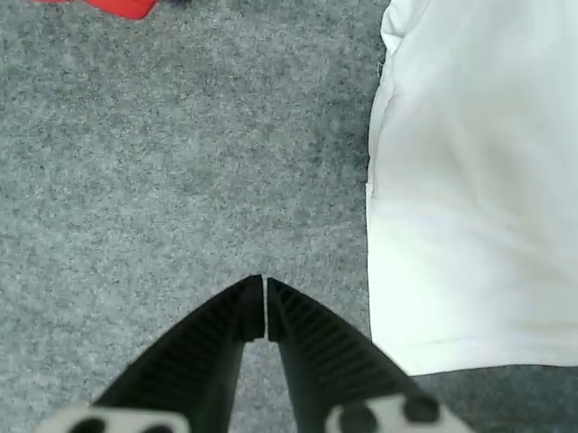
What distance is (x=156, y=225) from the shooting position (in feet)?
0.740

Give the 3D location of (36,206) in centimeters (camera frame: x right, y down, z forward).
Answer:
(-14.0, -0.6, 22.8)

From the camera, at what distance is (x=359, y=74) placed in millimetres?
204

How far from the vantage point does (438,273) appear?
22.1 centimetres

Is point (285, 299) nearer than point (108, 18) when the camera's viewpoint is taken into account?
Yes

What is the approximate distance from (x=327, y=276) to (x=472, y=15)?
14.9 centimetres

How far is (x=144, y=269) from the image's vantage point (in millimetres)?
231

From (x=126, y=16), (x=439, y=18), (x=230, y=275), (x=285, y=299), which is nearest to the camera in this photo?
(x=285, y=299)

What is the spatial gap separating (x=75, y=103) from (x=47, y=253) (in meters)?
0.086

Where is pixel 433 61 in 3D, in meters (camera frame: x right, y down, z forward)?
(0.072, -0.076, 0.201)

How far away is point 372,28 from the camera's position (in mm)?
200

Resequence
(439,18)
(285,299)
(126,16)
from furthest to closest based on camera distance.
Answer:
1. (439,18)
2. (126,16)
3. (285,299)

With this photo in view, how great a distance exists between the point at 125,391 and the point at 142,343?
171 millimetres

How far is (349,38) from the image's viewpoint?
201 mm

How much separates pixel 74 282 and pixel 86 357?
4.7 cm

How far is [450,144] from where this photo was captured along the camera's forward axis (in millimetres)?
208

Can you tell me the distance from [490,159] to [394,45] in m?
0.075

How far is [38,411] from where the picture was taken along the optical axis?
252mm

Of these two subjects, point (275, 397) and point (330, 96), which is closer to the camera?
point (330, 96)

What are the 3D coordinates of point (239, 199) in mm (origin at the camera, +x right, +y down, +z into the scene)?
(-26, -9, 220)

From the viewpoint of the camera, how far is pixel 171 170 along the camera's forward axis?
0.220 meters

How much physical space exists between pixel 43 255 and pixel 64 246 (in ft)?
0.046
